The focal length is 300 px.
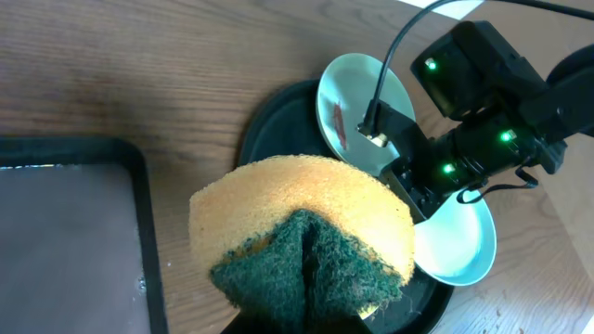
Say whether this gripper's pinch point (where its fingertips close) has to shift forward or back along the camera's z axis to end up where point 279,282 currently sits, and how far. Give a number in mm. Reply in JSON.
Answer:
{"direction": "back", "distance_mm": 36}

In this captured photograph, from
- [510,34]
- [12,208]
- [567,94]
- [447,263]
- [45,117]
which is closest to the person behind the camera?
[567,94]

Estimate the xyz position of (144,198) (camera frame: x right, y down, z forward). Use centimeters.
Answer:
(-13.1, 2.6, 25.4)

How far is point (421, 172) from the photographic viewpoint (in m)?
0.307

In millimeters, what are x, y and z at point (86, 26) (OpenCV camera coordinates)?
(-220, -146, 308)

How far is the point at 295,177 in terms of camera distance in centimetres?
6.6

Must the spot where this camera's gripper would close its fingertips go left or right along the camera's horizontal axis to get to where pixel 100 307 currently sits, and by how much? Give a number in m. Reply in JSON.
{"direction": "left", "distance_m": 0.153}

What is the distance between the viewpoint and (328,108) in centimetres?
41.7

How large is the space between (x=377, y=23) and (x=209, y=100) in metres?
0.435

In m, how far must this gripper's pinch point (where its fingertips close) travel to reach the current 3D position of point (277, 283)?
0.038

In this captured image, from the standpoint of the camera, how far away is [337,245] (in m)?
0.060

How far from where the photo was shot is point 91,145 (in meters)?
0.246

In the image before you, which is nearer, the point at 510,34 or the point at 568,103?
the point at 568,103

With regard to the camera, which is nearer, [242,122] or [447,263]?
[242,122]

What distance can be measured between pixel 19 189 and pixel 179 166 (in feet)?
0.401

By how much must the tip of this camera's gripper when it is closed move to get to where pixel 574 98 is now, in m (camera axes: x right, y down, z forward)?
(0.178, -0.078, 0.097)

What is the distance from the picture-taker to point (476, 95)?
0.246m

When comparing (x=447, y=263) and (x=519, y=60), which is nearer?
(x=519, y=60)

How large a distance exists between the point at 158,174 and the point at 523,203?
2.458 feet

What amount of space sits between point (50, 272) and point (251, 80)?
0.287 meters

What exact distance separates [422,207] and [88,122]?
1.083 feet

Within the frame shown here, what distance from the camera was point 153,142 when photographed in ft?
0.990

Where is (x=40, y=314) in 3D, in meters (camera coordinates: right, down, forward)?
(-0.185, 0.105, 0.214)

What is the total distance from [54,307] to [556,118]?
1.247 feet

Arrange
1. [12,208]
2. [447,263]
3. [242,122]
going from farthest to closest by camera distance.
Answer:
1. [447,263]
2. [242,122]
3. [12,208]

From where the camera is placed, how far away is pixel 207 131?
33.6 centimetres

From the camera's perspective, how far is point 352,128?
0.440 meters
